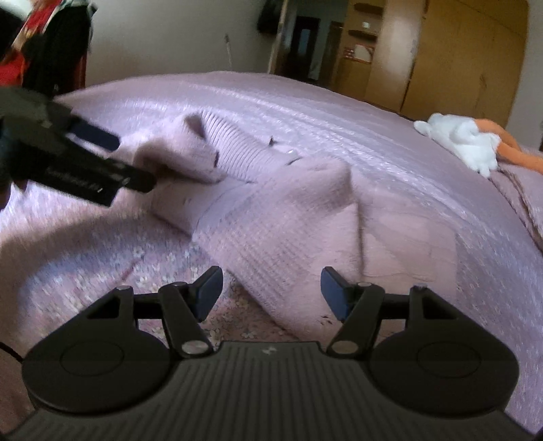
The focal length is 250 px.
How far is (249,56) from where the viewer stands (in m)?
2.686

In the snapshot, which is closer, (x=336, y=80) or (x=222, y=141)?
(x=222, y=141)

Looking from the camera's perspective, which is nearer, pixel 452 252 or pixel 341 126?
pixel 452 252

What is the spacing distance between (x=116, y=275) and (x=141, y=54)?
7.044ft

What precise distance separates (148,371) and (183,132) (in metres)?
0.228

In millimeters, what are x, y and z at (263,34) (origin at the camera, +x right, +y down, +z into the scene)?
(-90, -2265, 2644)

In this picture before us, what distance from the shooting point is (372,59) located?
2.230m

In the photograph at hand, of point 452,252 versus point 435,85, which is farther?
point 435,85

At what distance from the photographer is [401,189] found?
0.368m

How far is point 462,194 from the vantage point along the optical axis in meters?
0.428

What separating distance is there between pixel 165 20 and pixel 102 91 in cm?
159.8

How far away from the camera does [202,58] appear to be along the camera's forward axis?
6.983 feet

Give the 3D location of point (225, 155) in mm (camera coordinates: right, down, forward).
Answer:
(-45, -58, 249)

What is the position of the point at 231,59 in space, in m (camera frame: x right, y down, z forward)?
(-0.441, -1.738, 2.471)

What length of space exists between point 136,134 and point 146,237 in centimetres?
24.5

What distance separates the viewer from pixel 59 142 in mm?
104

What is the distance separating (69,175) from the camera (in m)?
0.109

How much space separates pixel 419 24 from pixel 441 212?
2.670m

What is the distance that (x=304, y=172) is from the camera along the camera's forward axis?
0.210m

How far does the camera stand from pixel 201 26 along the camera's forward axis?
1.877 m

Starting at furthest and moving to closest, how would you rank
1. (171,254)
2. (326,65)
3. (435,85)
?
(326,65)
(435,85)
(171,254)

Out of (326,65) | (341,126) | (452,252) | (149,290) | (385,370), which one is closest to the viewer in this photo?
(385,370)

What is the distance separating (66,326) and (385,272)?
0.209 m
